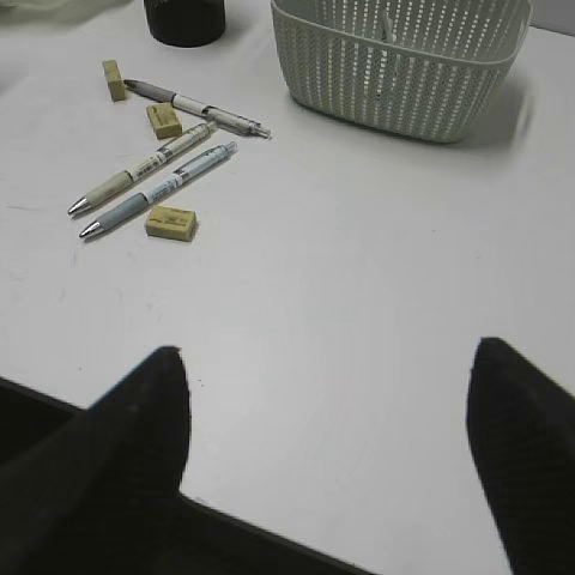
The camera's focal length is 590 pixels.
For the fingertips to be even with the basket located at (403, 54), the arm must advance 37.2 centimeters.
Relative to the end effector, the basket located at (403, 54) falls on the right.
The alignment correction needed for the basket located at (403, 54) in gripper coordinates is 6.1 centimeters right and 3.3 centimeters up.
